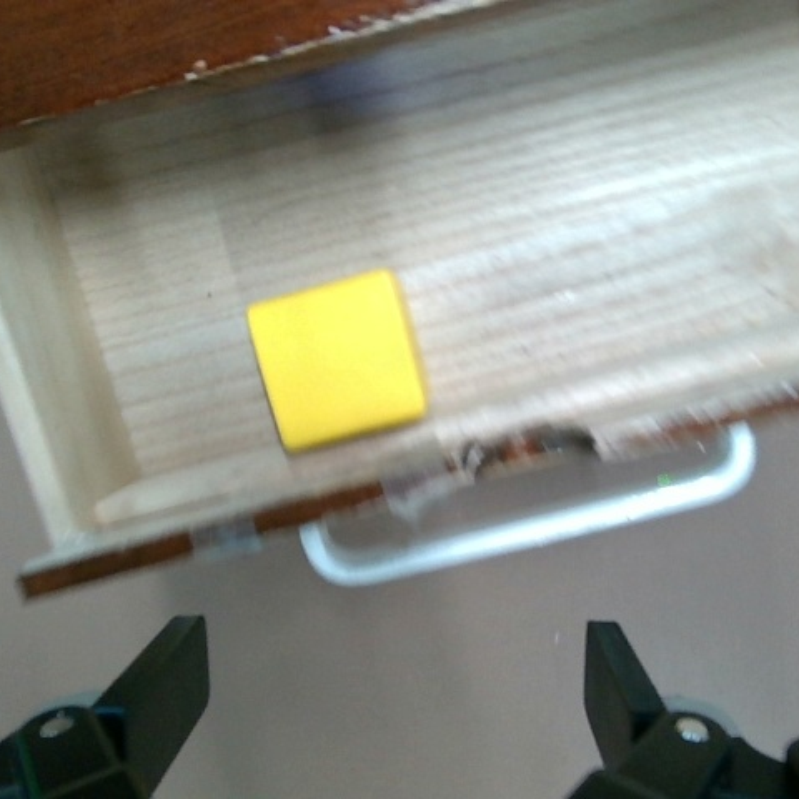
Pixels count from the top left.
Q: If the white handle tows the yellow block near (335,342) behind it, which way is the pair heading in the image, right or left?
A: Right.
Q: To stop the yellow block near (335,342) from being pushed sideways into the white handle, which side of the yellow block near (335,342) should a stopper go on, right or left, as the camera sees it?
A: Right.
